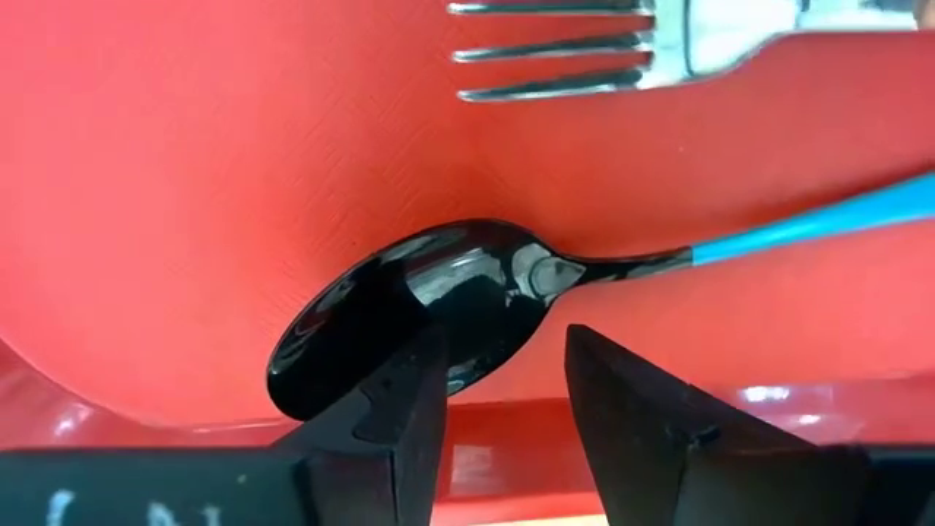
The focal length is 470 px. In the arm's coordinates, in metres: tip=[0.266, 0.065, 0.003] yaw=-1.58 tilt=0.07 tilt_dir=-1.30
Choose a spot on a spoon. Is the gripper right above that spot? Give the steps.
Spoon: pixel (424, 316)
Spot straight below the gripper: (514, 349)
Offset right in the picture ≈ -0.020 m
Offset up in the picture ≈ 0.012 m
Picture right, in the arm's axes = (cos(yaw), sin(yaw)) = (cos(-1.58), sin(-1.58)) = (-0.009, -1.000)
Picture up, in the arm's axes = (-sin(yaw), cos(yaw)) = (1.000, -0.009)
Move = offset right × picture right + offset up × picture up = -0.020 × (-0.009, -1.000) + 0.012 × (1.000, -0.009) = (0.012, 0.020) m
New position = tip + move = (0.266, 0.065) + (0.012, 0.020) = (0.278, 0.085) m
Length of the move = √(0.012² + 0.020²) = 0.023 m
Lined up (within 0.02 m)? 0.023 ≥ 0.02, so no
